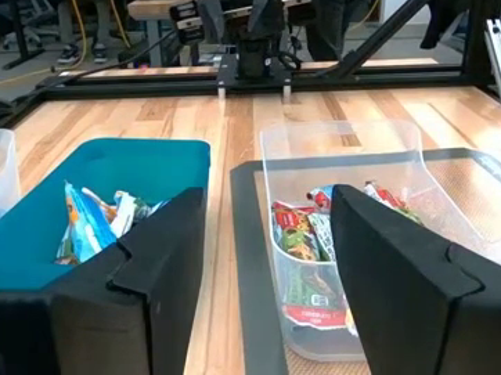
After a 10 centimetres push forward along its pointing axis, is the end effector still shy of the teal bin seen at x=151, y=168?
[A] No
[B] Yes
B
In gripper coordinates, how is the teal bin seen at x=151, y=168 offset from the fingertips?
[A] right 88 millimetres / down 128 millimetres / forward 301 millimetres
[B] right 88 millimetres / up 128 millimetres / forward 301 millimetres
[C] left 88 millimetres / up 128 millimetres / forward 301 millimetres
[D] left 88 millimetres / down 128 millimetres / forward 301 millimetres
D
